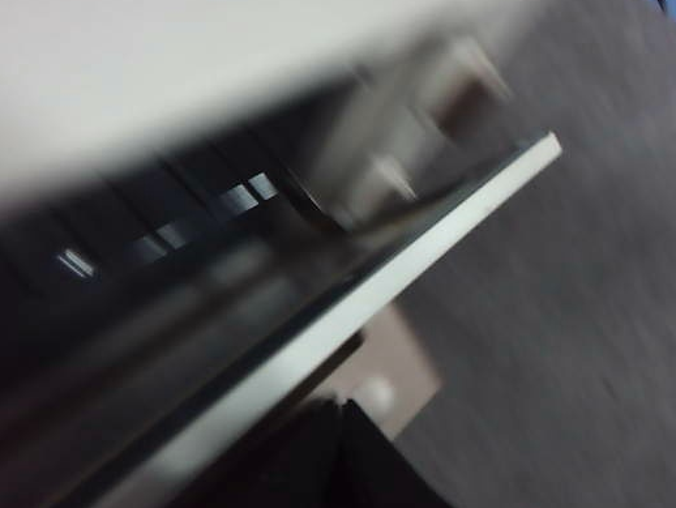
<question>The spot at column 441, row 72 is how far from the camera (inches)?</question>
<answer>8.8 inches or so.</answer>
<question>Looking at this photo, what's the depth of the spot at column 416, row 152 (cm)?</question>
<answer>Close to 29.4 centimeters.</answer>
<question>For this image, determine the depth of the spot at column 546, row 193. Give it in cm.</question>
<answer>About 46.8 centimeters from the camera.</answer>
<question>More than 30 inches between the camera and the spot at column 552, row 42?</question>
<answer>no</answer>
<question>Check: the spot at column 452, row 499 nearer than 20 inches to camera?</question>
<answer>yes</answer>
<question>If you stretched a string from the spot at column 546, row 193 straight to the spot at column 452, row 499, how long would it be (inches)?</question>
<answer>About 10.2 inches apart.</answer>
